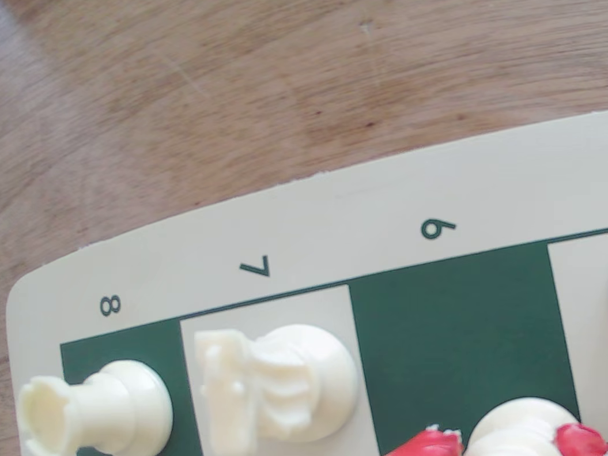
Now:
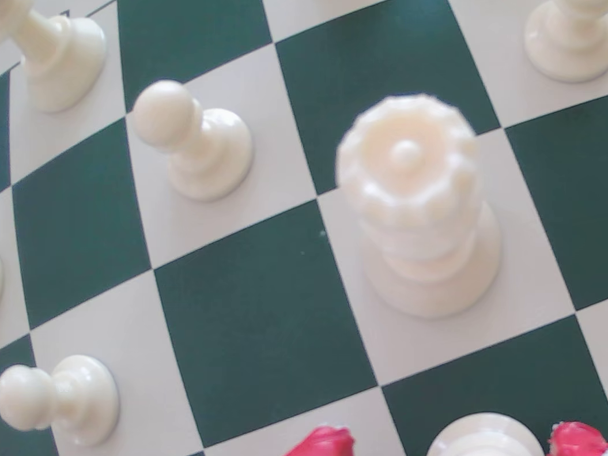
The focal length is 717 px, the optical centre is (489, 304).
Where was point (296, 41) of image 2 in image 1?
out of view
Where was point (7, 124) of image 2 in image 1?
[563, 342]
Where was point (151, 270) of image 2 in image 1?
out of view
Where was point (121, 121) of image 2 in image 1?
out of view
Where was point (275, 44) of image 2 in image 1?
out of view
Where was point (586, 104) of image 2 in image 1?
out of view
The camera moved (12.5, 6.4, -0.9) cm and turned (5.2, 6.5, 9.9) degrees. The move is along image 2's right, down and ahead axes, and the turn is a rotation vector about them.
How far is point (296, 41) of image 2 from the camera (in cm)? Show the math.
In image 1: out of view, so can't triangulate
Depth by eye ≈ 13.6 cm
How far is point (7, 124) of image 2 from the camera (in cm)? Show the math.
In image 1: (563, 342)
Lens distortion: too large to triangulate
Depth by eye ≈ 13.4 cm
